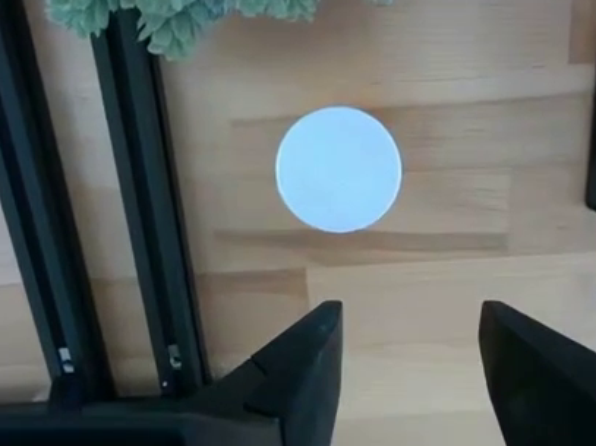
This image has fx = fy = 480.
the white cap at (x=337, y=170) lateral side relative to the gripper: left
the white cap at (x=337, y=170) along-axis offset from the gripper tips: 7.0 centimeters
